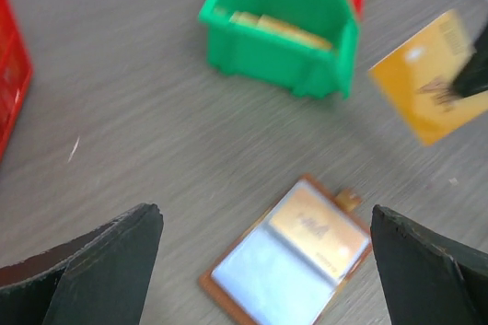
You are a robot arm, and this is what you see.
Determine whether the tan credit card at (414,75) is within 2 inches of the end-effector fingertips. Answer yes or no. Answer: No
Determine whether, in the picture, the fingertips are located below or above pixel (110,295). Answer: Above
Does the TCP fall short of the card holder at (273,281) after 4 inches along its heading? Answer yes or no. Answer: No
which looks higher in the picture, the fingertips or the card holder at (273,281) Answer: The fingertips
